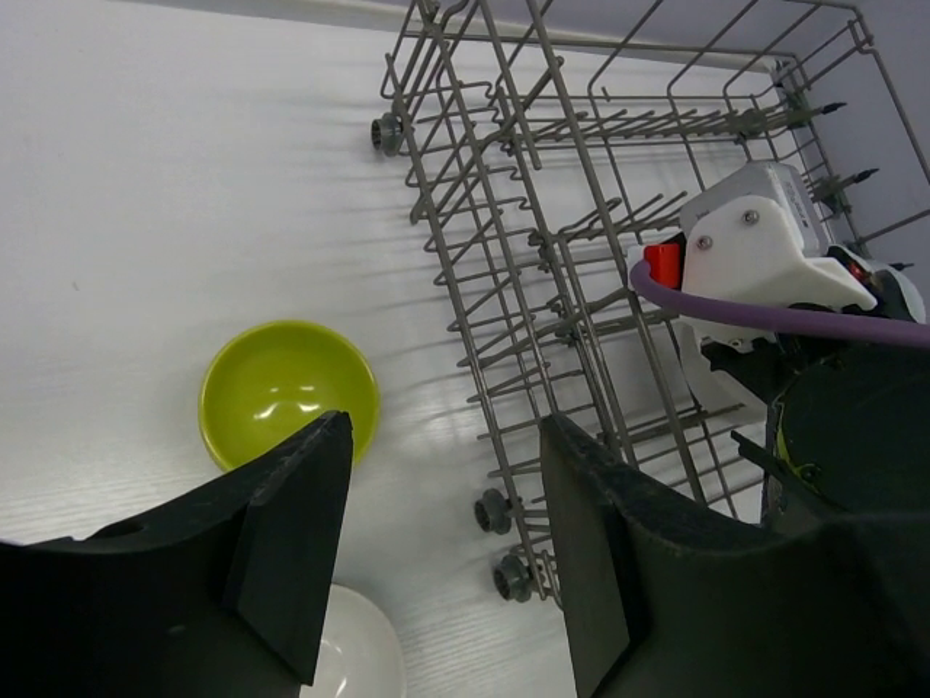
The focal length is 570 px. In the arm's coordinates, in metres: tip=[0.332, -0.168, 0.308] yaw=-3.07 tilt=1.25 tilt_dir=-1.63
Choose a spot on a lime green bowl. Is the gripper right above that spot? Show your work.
Lime green bowl: pixel (288, 371)
Where the gripper would land: (313, 505)
Offset right in the picture ~ -0.028 m
Offset up in the picture ~ 0.087 m
Picture right, in the arm's axes = (cos(yaw), sin(yaw)) = (cos(-3.07), sin(-3.07)) = (-0.997, -0.072)
Picture up, in the arm's axes = (-sin(yaw), cos(yaw)) = (0.072, -0.997)
Move = offset right * picture right + offset up * picture up = -0.028 * (-0.997, -0.072) + 0.087 * (0.072, -0.997) = (0.034, -0.085) m
Target = tip + move = (0.332, -0.168) + (0.034, -0.085) = (0.366, -0.253) m
Distance to move = sqrt(0.034**2 + (-0.085)**2) = 0.092 m
Lined up (within 0.02 m)? 0.092 >= 0.02, so no
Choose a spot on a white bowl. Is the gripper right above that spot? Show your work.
White bowl: pixel (359, 665)
Where the gripper would land: (313, 505)
Offset right in the picture ~ 0.037 m
Offset up in the picture ~ -0.104 m
Picture right, in the arm's axes = (cos(yaw), sin(yaw)) = (cos(-3.07), sin(-3.07)) = (-0.997, -0.072)
Picture up, in the arm's axes = (-sin(yaw), cos(yaw)) = (0.072, -0.997)
Move = offset right * picture right + offset up * picture up = 0.037 * (-0.997, -0.072) + (-0.104) * (0.072, -0.997) = (-0.044, 0.101) m
Target = tip + move = (0.332, -0.168) + (-0.044, 0.101) = (0.288, -0.067) m
Distance to move = sqrt((-0.044)**2 + 0.101**2) = 0.110 m
Lined up (within 0.02 m)? 0.110 >= 0.02, so no
